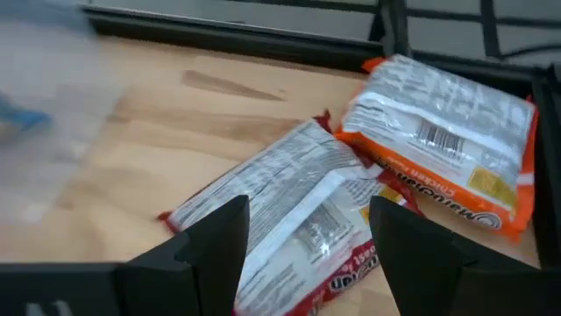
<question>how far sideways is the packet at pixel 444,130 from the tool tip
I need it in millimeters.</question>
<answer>Around 97 mm right.</answer>
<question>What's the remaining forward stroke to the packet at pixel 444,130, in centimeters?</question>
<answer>The packet at pixel 444,130: 9.0 cm.</answer>
